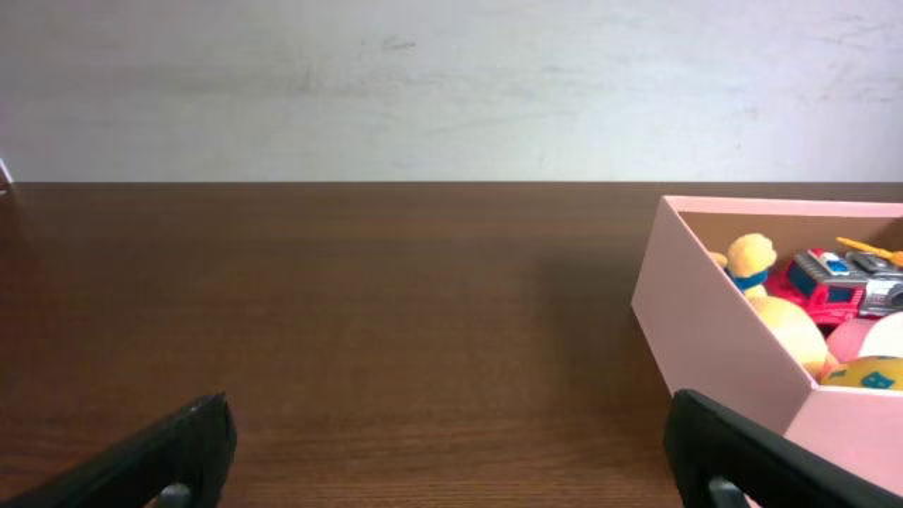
Moving straight along its axis, the tool tip reaches the level of the yellow lettered ball at x=872, y=371 after 12.6 centimeters.
For alignment with the yellow lettered ball at x=872, y=371, the direction of travel is right.
